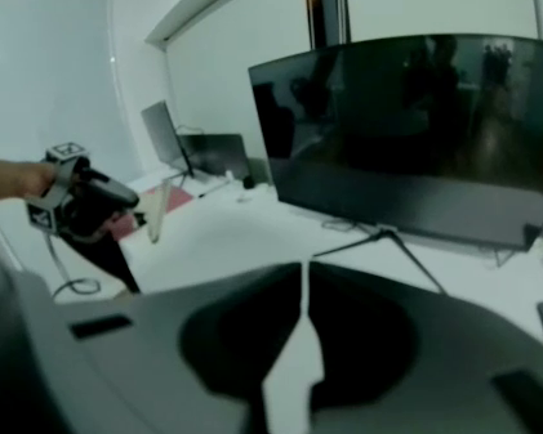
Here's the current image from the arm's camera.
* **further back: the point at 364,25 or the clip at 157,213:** The point at 364,25
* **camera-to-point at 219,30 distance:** 73.9 centimetres
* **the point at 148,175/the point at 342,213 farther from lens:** The point at 148,175
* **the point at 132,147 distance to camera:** 131.1 centimetres
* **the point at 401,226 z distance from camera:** 34.7 centimetres
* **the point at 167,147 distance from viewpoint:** 97.4 centimetres
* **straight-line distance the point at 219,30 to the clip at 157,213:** 106.4 centimetres
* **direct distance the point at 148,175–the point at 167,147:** 53.8 centimetres
